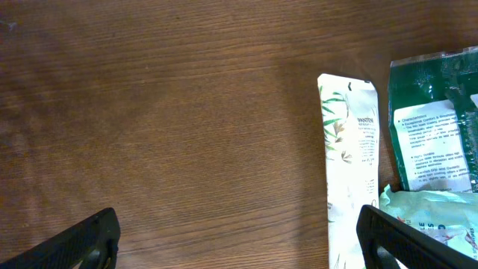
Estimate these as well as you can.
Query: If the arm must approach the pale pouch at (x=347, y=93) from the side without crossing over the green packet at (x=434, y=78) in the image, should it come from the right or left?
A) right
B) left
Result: B) left
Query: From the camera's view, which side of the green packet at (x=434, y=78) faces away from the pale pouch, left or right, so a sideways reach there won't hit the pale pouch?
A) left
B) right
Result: B) right
